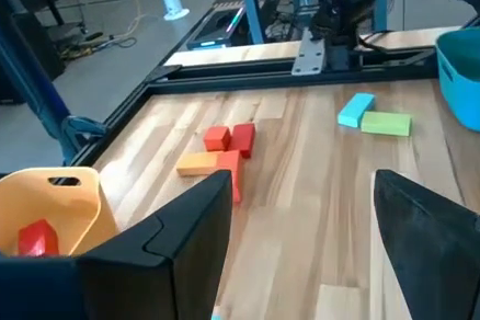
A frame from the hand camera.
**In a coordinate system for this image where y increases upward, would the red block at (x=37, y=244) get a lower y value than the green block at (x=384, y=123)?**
yes

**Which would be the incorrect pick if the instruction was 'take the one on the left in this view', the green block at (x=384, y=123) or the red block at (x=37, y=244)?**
the green block

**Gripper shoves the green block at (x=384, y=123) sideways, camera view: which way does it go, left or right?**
right

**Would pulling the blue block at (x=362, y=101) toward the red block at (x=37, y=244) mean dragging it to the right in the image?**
no

